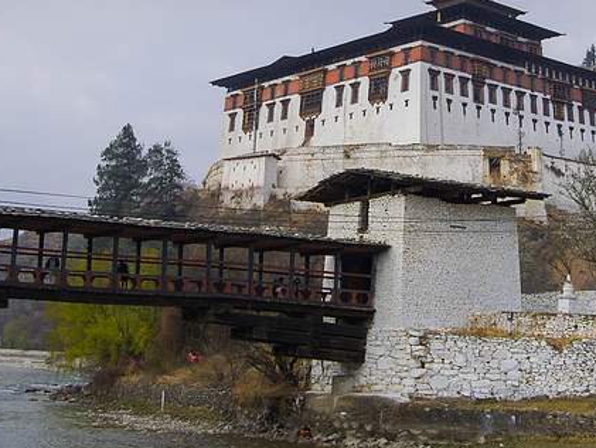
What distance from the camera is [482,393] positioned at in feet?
84.6

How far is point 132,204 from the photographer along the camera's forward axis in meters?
65.8

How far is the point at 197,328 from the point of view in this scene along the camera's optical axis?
3970 cm

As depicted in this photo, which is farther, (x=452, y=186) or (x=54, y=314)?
(x=54, y=314)

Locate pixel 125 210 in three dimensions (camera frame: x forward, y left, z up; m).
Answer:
(64.94, 11.36, 0.97)

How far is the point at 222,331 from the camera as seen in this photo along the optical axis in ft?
124

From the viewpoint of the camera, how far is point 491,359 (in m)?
25.9

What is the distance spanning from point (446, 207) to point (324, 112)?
129 ft

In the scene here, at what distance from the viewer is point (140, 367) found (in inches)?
1619

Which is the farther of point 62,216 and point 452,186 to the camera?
point 452,186

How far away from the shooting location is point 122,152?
67.1 meters

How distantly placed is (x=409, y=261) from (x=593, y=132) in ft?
150

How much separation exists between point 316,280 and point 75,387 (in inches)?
622

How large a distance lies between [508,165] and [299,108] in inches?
634

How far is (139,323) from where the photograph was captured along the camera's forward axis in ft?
134

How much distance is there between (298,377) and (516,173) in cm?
3399

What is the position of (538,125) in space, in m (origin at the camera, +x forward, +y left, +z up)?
(65.37, -16.72, 6.81)

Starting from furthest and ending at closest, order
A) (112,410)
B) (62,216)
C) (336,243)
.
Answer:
(112,410) > (336,243) > (62,216)

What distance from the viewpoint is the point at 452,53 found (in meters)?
62.0

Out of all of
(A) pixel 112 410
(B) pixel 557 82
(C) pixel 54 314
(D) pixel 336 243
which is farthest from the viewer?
(B) pixel 557 82

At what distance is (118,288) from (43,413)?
14.1 m

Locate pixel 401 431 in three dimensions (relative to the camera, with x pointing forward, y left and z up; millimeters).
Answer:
(25425, -2720, -5363)
